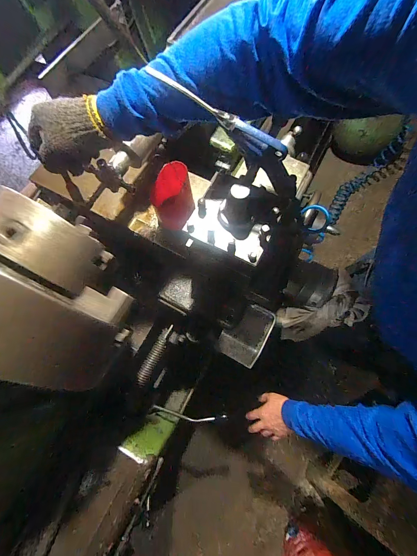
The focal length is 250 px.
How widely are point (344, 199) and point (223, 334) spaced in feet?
5.089

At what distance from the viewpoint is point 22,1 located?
1057 mm

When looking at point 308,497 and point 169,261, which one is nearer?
point 169,261

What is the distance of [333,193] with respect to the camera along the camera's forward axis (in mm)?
1846

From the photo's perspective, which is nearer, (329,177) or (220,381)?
(220,381)

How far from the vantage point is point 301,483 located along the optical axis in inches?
48.68

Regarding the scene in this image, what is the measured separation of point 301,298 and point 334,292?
71 millimetres

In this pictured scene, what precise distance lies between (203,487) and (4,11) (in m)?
2.329

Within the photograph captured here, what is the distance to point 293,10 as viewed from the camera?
0.852ft

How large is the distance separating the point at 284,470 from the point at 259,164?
146.7 centimetres

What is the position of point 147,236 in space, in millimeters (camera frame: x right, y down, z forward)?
(-148, -100, 615)

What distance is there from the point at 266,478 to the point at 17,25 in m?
2.431

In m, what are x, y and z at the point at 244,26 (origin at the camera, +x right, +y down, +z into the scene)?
(0.039, -0.274, 0.277)

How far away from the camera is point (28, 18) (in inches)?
44.22

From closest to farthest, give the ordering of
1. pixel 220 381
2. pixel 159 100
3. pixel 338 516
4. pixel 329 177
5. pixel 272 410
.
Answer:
pixel 159 100
pixel 272 410
pixel 220 381
pixel 338 516
pixel 329 177

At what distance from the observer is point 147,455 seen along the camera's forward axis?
584mm

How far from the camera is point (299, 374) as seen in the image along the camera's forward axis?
92.1 centimetres

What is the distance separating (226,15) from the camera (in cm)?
28.0

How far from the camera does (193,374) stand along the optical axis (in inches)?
39.98

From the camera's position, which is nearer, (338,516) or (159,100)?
(159,100)

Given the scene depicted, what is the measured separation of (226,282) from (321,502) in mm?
1278

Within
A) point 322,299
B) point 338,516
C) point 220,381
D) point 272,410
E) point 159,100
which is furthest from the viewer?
point 338,516

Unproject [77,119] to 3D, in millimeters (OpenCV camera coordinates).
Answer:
(-175, -211, 339)
